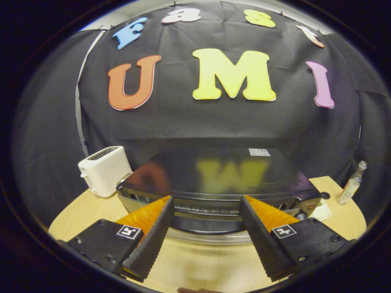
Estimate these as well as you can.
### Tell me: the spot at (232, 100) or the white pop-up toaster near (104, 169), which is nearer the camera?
the white pop-up toaster near (104, 169)

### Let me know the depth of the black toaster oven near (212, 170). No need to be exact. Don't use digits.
twenty-three centimetres

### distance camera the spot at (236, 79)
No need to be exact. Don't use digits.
forty-five centimetres

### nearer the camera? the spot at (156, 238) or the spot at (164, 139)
the spot at (156, 238)

